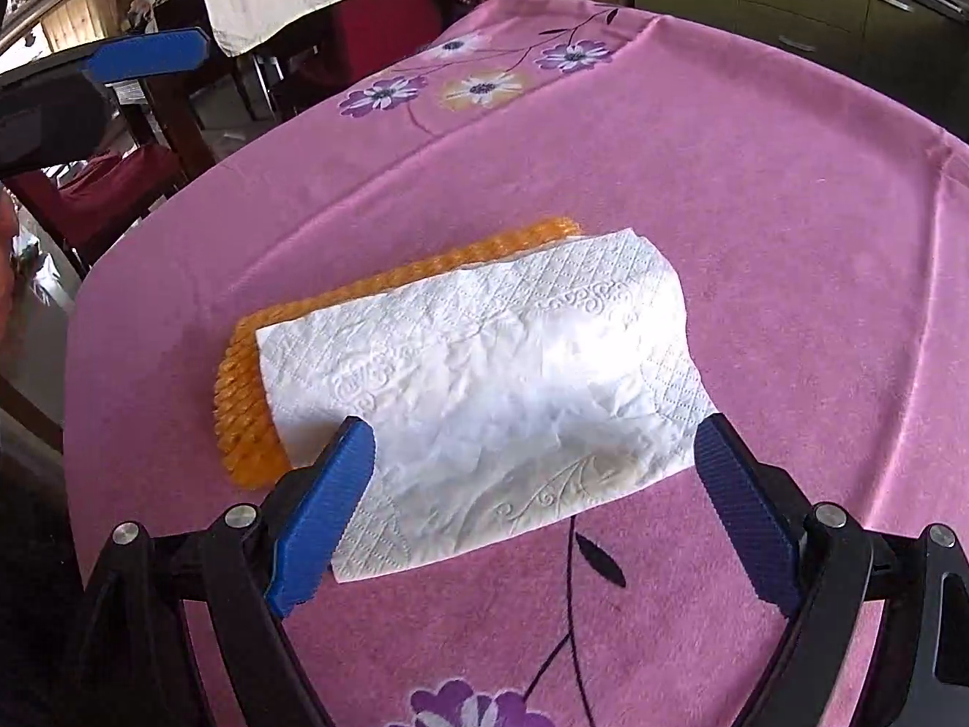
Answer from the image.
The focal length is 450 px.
the white paper napkin breadth = 8.2 cm
the pink tablecloth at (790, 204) distance from the white paper napkin at (489, 380) = 17.6 cm
which farther the pink tablecloth or the white paper napkin = The pink tablecloth
